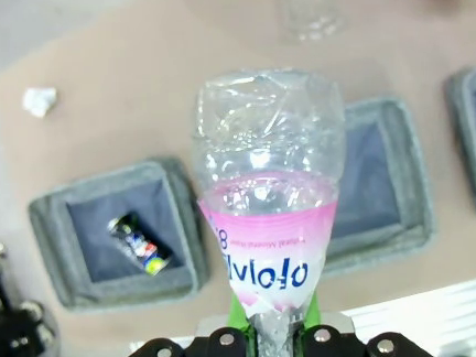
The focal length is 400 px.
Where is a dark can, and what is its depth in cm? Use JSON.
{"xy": [140, 249], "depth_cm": 63.5}
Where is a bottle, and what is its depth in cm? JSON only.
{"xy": [270, 126], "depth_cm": 10.4}
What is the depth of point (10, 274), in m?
1.85
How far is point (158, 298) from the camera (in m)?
0.64
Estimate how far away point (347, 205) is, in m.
0.60
